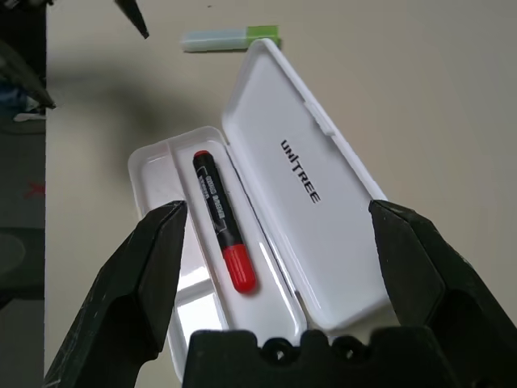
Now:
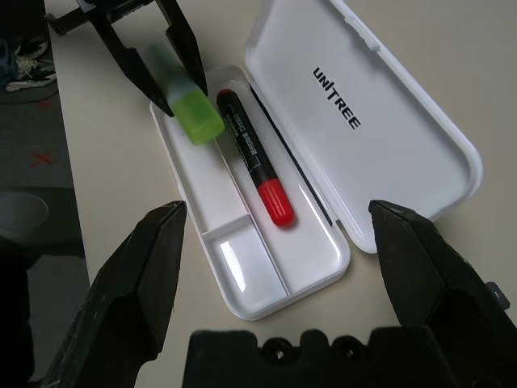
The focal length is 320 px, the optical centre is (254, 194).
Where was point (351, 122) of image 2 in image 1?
[312, 196]
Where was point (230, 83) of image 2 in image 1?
[208, 144]
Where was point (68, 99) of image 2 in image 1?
[52, 150]
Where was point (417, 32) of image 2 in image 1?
[388, 105]
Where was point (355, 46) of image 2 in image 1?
[315, 127]
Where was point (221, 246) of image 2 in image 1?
[178, 309]
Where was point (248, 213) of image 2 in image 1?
[209, 278]
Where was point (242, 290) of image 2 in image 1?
hidden
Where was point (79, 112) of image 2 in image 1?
[61, 164]
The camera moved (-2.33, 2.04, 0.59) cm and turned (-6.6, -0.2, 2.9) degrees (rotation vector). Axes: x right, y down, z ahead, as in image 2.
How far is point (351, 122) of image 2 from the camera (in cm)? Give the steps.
Same point in image 1: (312, 196)
Lens distortion: small
Without the rotation = (312, 196) rotated by (6.6, 0.2, -2.9) degrees = (313, 156)
Parallax in x = 313 - 351 = -38 px
Pixels from centre = 313 - 254 = 59 px
Depth = (focal length * move right - pixels from centre * move ahead) / parallax = (320 * (-2.33) - 59 * 0.59) / (-38) = (-745.6 - 34.81) / (-38) = -780.41 / (-38) = 20.5 cm
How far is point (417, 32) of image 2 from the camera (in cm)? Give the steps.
Same point in image 1: (388, 105)
Lens distortion: small
Without the rotation = (388, 105) rotated by (6.6, 0.2, -2.9) degrees = (389, 57)
Parallax in x = 389 - 417 = -28 px
Pixels from centre = 389 - 254 = 135 px
Depth = (focal length * move right - pixels from centre * move ahead) / parallax = (320 * (-2.33) - 135 * 0.59) / (-28) = (-745.6 - 79.65) / (-28) = -825.25 / (-28) = 29.5 cm
